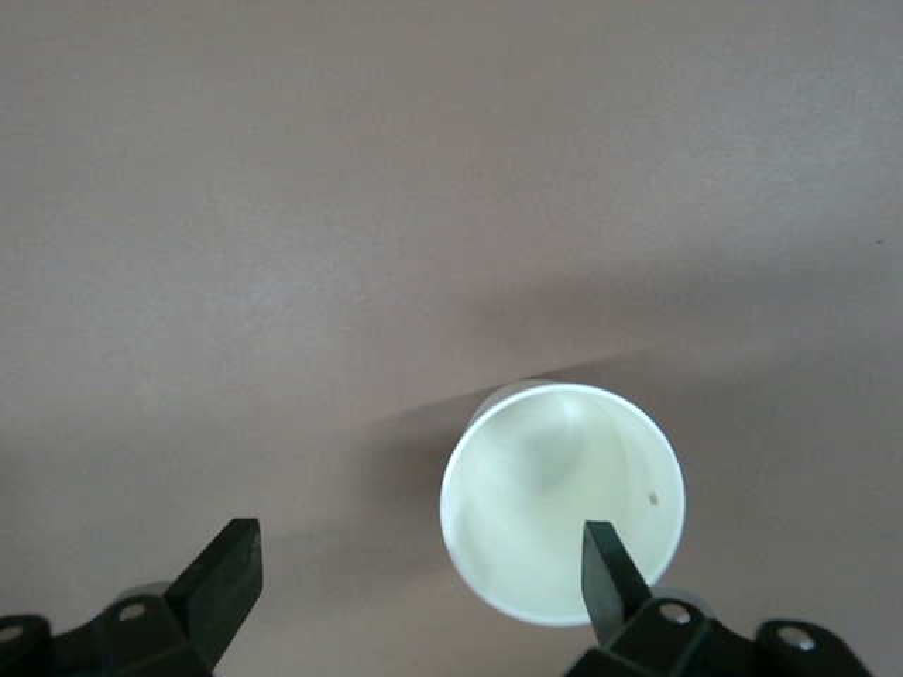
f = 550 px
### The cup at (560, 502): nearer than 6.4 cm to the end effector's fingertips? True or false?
false

